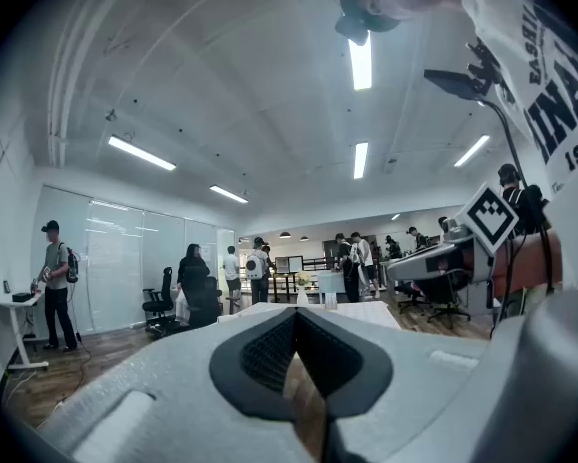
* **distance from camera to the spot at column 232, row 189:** 5.00 m
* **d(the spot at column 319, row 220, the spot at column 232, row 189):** 3.14 m
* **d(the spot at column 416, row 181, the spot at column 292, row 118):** 4.14 m
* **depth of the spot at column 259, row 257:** 2.88 m
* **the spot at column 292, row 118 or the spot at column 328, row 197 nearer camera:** the spot at column 292, row 118
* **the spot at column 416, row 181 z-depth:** 3.72 m
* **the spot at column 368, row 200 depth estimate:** 4.28 m
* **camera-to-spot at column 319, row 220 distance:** 4.76 m
